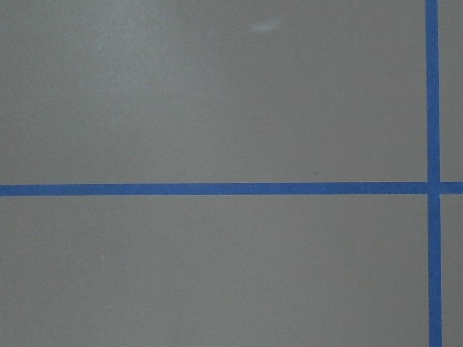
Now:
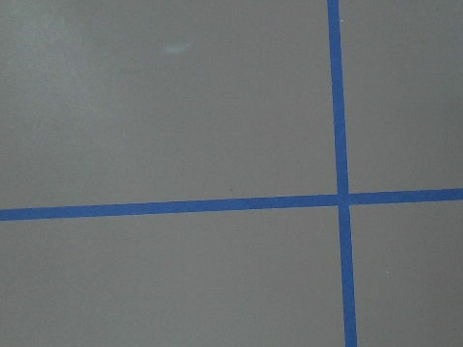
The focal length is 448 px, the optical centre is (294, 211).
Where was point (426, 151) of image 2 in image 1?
out of view
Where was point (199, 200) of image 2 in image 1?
[283, 183]
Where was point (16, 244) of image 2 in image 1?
[104, 218]
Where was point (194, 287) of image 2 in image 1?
[275, 270]
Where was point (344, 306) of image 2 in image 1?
[430, 298]
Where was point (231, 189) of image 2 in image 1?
[316, 172]
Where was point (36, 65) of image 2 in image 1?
[126, 41]
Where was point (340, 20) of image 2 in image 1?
out of view
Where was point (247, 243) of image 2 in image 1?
[330, 228]
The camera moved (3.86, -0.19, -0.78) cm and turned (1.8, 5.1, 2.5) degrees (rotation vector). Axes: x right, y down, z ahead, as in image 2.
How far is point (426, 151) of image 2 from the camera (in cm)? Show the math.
In image 1: out of view, so can't triangulate
Depth ≈ 39.0 cm
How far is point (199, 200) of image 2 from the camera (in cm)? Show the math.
In image 1: (283, 183)
Lens distortion: small
With the camera's turn undone = (283, 183) rotated by (-1.8, -5.1, -2.5) degrees = (242, 198)
Disparity in x = 242 − 199 = 43 px
Pixels from centre = 242 − 294 = -52 px
Depth = (focal length × move right − pixels from centre × move ahead) ÷ disparity = (448 × 3.86 − (-52) × (-0.78)) ÷ 43 = (1729.28 − 40.56) ÷ 43 = 1688.72 ÷ 43 = 39.3 cm
